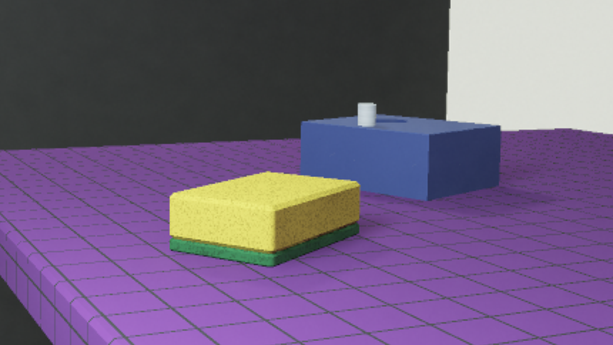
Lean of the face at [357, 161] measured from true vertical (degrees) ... 0
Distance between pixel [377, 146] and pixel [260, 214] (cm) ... 21.9
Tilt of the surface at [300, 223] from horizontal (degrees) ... 90
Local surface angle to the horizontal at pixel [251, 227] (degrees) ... 90
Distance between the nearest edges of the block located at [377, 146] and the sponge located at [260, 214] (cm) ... 11.5
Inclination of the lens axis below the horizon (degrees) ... 9
